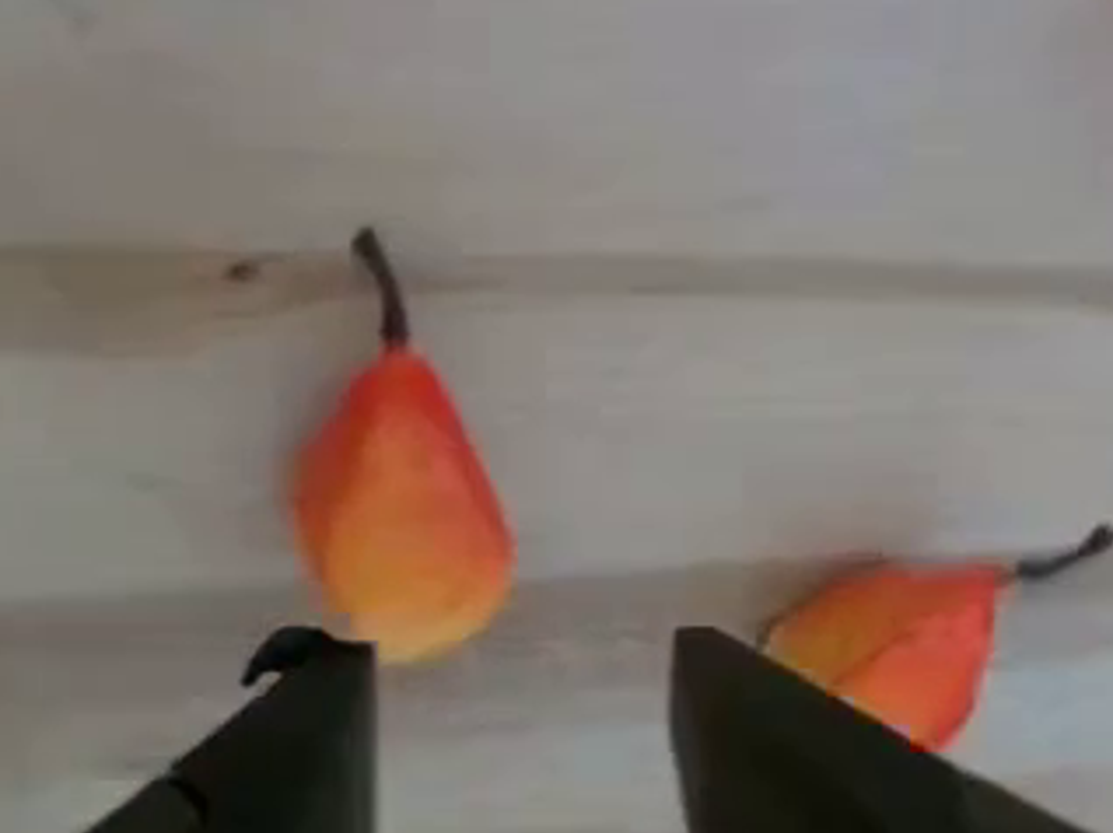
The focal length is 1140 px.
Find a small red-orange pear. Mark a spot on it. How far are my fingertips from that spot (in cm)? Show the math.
Where the fingertips would meet: pixel (520, 667), depth ≈ 11.0 cm
Small red-orange pear: pixel (400, 526), depth ≈ 13.5 cm
Ahead = object depth − fingertip depth = 13.5 − 11.0 = 2.5 cm
Right of the fingertips ≈ -1.2 cm
Down from the fingertips ≈ -1.2 cm
Distance = √(ahead² + right² + down²) = √(2.5² + (-1.2)² + (-1.2)²) = 3.0 cm
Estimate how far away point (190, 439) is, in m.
0.149
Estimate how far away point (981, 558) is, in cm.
18.7
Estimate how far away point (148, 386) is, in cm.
14.5
